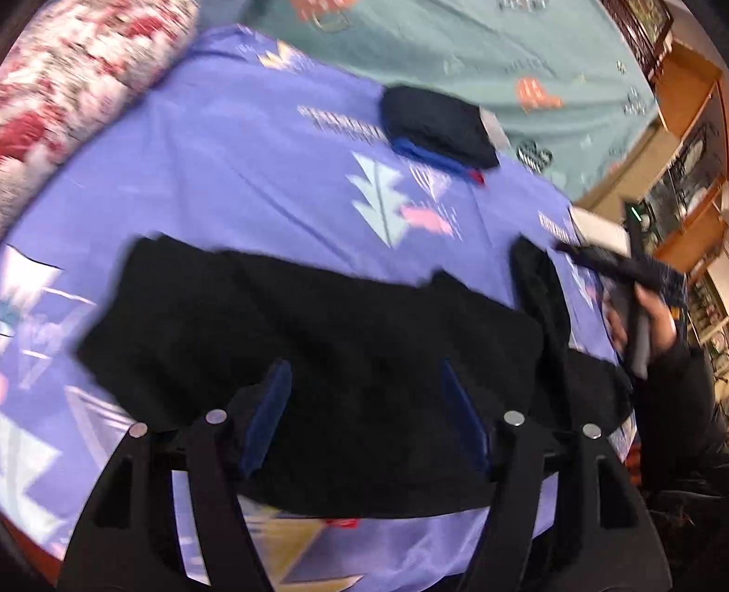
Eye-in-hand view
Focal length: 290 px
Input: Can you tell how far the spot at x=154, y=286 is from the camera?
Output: 167 mm
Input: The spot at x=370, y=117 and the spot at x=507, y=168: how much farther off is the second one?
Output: 176 mm
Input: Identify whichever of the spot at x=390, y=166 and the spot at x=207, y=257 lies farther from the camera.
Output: the spot at x=390, y=166
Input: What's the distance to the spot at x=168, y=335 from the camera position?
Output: 155 mm
